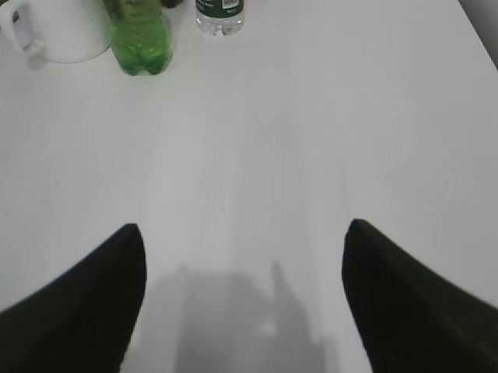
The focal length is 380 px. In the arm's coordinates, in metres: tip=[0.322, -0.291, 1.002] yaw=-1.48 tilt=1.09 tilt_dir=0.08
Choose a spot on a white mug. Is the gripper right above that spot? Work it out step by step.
White mug: pixel (58, 32)
Going straight down, the gripper lands at: (243, 367)
Error right in the picture ≈ -0.175 m
Error up in the picture ≈ 0.286 m
Picture right, in the arm's axes = (cos(yaw), sin(yaw)) = (cos(-1.48), sin(-1.48)) = (0.091, -0.996)
Picture up, in the arm's axes = (-sin(yaw), cos(yaw)) = (0.996, 0.091)
Move = error right × picture right + error up × picture up = -0.175 × (0.091, -0.996) + 0.286 × (0.996, 0.091) = (0.269, 0.200) m
Goal = tip + move = (0.322, -0.291) + (0.269, 0.200) = (0.591, -0.091) m
Length of the move = √(0.269² + 0.200²) = 0.335 m
Lined up (within 0.02 m)? 0.335 ≥ 0.02, so no
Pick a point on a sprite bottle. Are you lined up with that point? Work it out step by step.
Sprite bottle: pixel (141, 40)
Going straight down, the gripper lands at: (243, 367)
Error right in the picture ≈ -0.094 m
Error up in the picture ≈ 0.273 m
Picture right, in the arm's axes = (cos(yaw), sin(yaw)) = (cos(-1.48), sin(-1.48)) = (0.091, -0.996)
Picture up, in the arm's axes = (-sin(yaw), cos(yaw)) = (0.996, 0.091)
Move = error right × picture right + error up × picture up = -0.094 × (0.091, -0.996) + 0.273 × (0.996, 0.091) = (0.263, 0.118) m
Goal = tip + move = (0.322, -0.291) + (0.263, 0.118) = (0.585, -0.173) m
Length of the move = √(0.263² + 0.118²) = 0.288 m
Lined up (within 0.02 m)? 0.288 ≥ 0.02, so no
